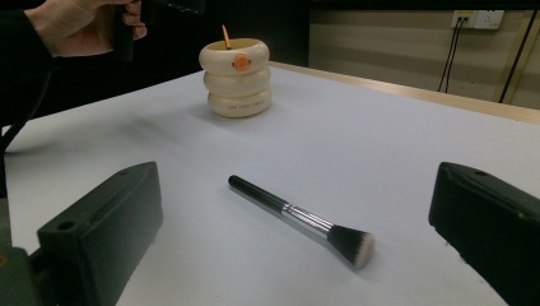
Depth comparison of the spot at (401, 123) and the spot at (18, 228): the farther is the spot at (401, 123).
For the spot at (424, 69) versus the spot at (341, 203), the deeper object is the spot at (424, 69).
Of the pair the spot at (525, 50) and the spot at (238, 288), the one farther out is the spot at (525, 50).
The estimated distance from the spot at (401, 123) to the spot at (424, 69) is 47.5 in.
